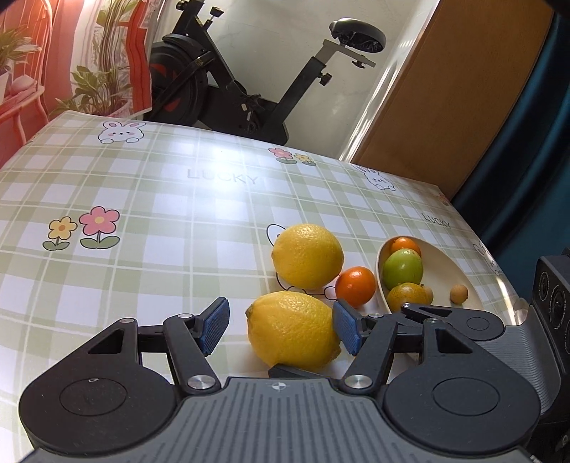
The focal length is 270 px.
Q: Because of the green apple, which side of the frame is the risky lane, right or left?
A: right
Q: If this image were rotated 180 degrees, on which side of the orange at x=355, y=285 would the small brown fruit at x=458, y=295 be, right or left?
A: left
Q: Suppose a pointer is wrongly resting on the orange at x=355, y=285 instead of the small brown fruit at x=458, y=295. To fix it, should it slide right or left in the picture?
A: right
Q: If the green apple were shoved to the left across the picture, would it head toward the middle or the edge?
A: the middle
